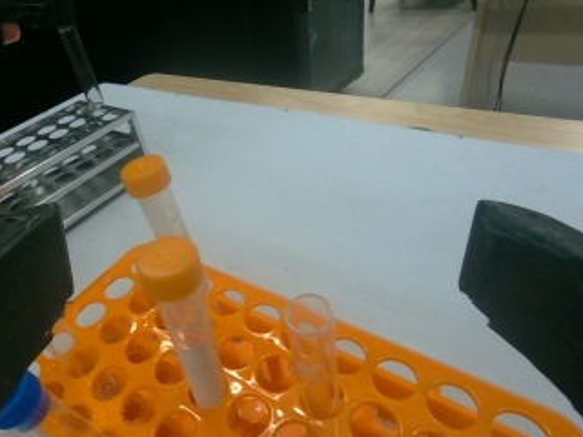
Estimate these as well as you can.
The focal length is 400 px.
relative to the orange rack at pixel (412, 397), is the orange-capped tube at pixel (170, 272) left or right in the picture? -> left
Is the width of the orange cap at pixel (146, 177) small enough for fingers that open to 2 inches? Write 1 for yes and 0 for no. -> 1
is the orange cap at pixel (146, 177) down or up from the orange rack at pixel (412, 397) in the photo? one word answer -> up
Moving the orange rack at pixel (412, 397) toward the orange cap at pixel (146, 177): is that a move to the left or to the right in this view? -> left
